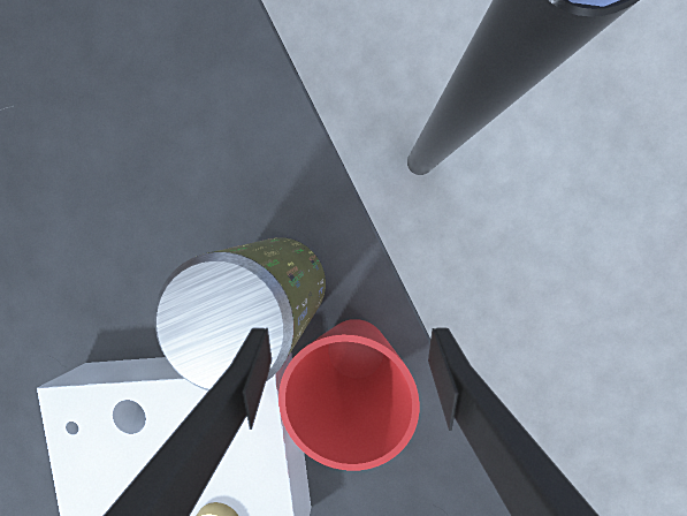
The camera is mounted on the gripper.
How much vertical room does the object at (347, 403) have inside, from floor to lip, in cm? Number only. 7.3
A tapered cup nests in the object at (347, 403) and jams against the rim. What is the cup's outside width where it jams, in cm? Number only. 7.6
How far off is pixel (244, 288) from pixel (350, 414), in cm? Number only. 13.5
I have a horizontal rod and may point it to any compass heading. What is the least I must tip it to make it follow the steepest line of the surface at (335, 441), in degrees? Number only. 78
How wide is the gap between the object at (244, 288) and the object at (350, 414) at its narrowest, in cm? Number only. 0.4
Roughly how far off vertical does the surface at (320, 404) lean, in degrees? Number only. 12
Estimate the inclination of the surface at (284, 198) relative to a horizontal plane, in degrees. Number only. 0
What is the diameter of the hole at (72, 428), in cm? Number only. 1.1
